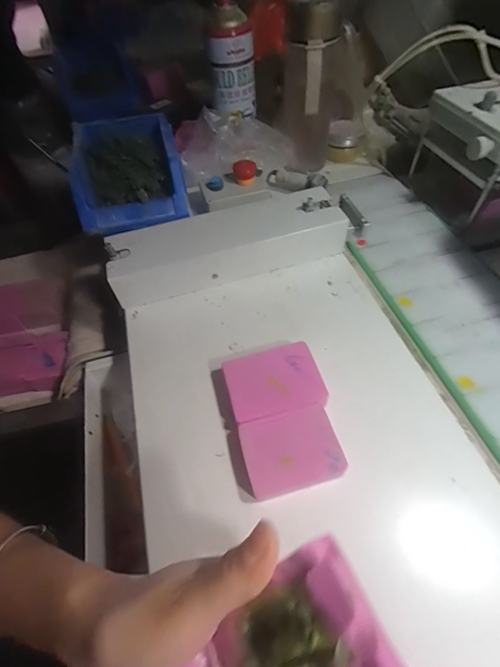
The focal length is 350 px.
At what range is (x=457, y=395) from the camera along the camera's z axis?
292 millimetres

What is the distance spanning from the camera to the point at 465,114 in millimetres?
357

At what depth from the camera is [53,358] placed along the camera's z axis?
0.43 meters

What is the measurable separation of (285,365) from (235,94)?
0.40m

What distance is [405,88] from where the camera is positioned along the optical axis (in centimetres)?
58.1

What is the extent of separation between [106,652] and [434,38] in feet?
1.63

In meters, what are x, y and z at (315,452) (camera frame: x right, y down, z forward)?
(0.047, 0.087, 0.256)

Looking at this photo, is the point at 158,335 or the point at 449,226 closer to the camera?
the point at 158,335

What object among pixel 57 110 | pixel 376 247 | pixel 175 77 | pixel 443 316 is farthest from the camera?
pixel 57 110

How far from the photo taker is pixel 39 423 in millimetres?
376

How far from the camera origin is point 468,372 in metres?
0.30

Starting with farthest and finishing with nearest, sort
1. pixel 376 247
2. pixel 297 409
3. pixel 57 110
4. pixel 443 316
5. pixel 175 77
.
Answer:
pixel 57 110
pixel 175 77
pixel 376 247
pixel 443 316
pixel 297 409

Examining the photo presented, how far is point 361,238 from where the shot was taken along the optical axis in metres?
0.40

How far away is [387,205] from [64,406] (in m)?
0.45

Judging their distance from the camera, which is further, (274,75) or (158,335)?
(274,75)

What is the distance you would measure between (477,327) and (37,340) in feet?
1.64

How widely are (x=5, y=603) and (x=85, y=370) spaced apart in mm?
229

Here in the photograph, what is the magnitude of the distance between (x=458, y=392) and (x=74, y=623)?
296 millimetres

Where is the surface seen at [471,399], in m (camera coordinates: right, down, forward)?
(0.179, 0.053, 0.284)

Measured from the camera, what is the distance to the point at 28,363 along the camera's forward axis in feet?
1.42

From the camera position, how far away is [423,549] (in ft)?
1.66

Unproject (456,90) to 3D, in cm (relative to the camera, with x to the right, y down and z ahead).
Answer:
(22.5, -26.5, 38.3)
